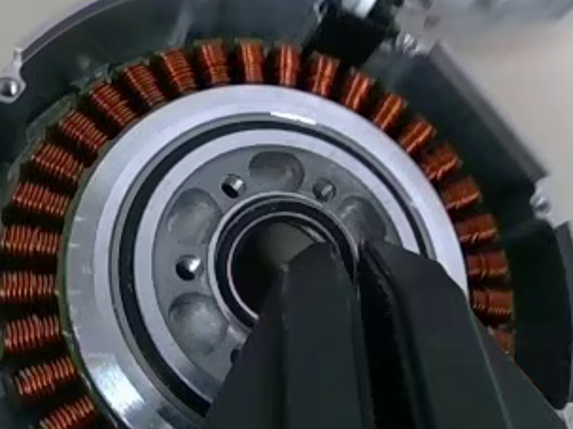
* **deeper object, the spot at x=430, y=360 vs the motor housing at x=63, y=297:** the motor housing at x=63, y=297
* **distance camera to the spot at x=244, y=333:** 10.7 centimeters
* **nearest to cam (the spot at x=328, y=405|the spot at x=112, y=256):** the spot at x=328, y=405
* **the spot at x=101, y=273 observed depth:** 10.4 centimeters
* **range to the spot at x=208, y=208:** 11.1 centimeters
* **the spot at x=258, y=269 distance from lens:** 11.3 centimeters
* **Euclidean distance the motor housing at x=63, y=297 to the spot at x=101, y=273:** 0.6 centimeters
